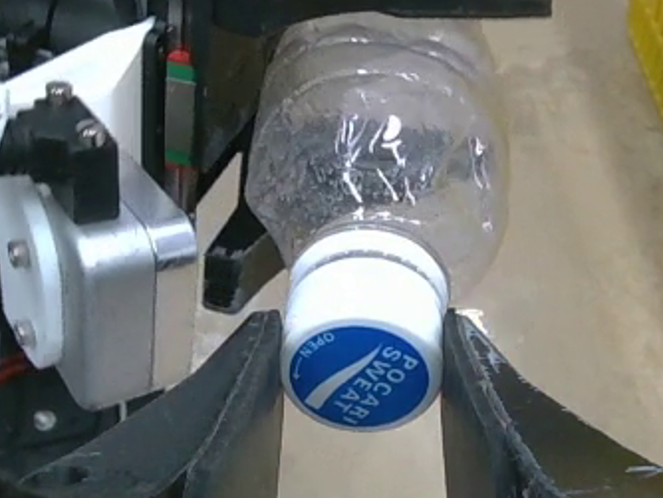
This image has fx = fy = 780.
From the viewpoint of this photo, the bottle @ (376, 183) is 0.168 metres away.
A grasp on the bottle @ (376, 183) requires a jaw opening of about 0.057 metres.
